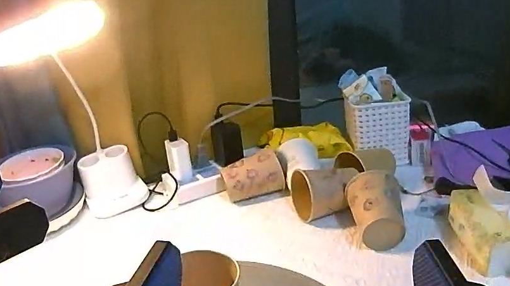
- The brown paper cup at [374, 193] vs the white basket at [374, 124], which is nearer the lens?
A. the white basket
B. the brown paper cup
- B
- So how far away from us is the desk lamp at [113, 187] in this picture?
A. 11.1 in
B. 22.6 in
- B
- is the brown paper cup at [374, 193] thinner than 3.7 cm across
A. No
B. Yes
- A
